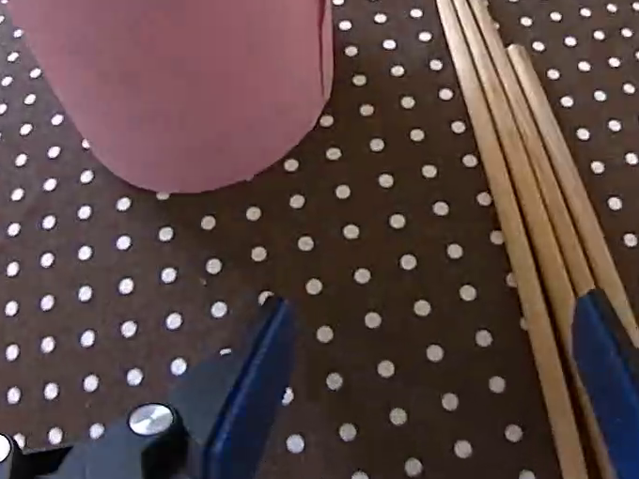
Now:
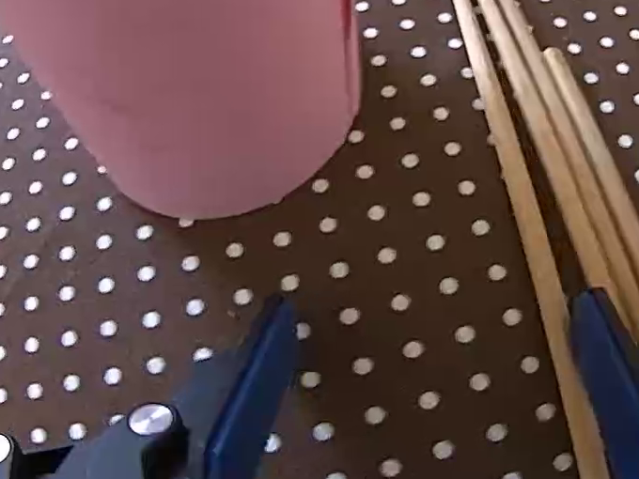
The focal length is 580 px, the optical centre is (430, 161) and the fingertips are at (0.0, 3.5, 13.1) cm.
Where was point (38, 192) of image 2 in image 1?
[24, 164]
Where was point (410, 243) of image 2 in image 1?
[376, 222]
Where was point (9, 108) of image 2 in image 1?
out of view
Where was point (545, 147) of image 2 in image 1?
[509, 136]
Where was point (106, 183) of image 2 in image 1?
[89, 157]
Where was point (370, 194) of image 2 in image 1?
[338, 175]
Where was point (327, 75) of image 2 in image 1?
[302, 62]
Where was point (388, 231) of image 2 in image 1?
[355, 210]
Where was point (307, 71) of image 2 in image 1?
[284, 57]
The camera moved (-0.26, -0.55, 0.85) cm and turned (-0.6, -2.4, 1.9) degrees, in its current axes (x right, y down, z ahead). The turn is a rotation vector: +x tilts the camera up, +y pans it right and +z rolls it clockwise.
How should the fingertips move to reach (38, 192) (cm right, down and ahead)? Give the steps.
Same point in image 1: (24, 164)
Lens distortion: too large to triangulate
Estimated depth: about 13.8 cm
Right of the camera: about -11.2 cm
Down from the camera: about 0.9 cm
Offset = (right, down, depth) - fingertips = (-11.2, 0.9, 13.8) - (0.0, 3.5, 13.1) = (-11.2, -2.6, 0.7) cm
If I closed now, would that point be between the fingertips? no
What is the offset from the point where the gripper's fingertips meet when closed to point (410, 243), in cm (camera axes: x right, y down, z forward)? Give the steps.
Same point in image 1: (376, 222)
Lens distortion: small
With the camera's turn undone = (376, 222) rotated by (0.6, 2.4, -1.9) degrees = (402, 217)
Disparity in y = 217 - 243 = -26 px
Pixels from centre = 217 - 161 = 56 px
Depth = (focal length * move down - pixels from centre * move ahead) / disparity = (580 * (-0.55) - 56 * 0.85) / (-26) = (-319 - 47.6) / (-26) = -366.6 / (-26) = 14.1 cm
Right of the camera = (x - centre x) * depth / focal length = (410 - 430) * 14.1 / 580 = -0.5 cm
Down from the camera = (y - centre y) * depth / focal length = (243 - 161) * 14.1 / 580 = 2.0 cm
Offset = (right, down, depth) - fingertips = (-0.5, 2.0, 14.1) - (0.0, 3.5, 13.1) = (-0.5, -1.5, 1.0) cm
If I closed now, would that point be between the fingertips? maybe
